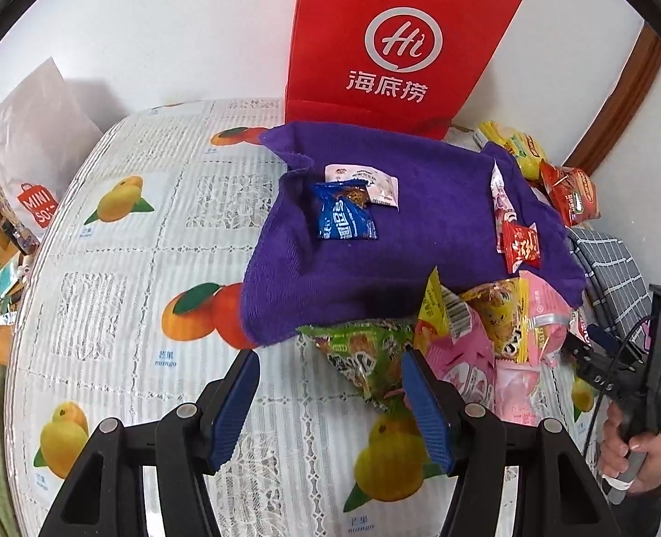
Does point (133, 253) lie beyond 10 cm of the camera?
yep
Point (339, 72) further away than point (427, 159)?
nope
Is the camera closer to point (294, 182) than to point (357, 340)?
nope
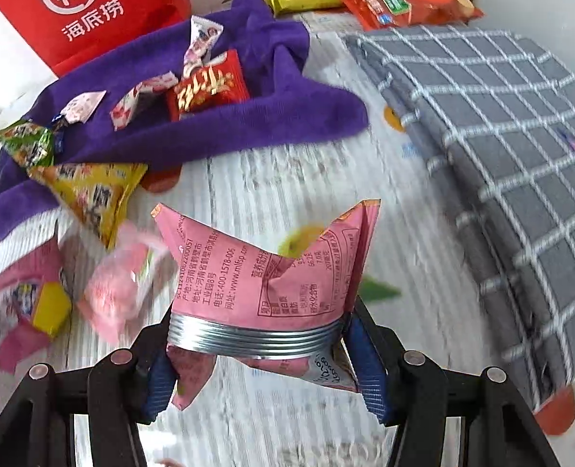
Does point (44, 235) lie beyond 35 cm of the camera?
nope
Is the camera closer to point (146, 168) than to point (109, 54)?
yep
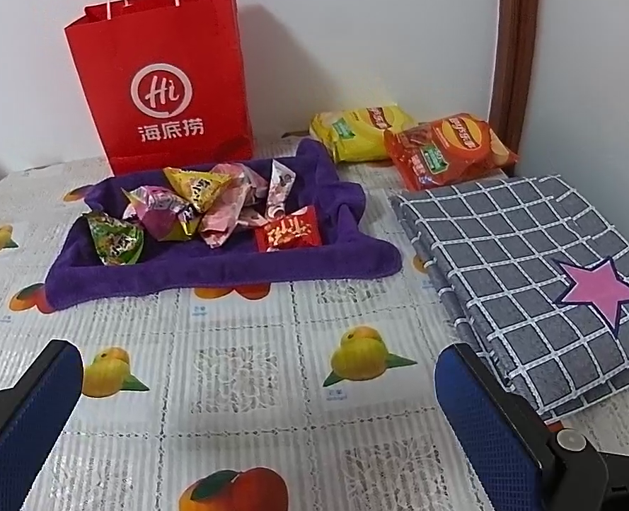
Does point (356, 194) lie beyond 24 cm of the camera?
yep
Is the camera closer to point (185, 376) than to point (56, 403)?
nope
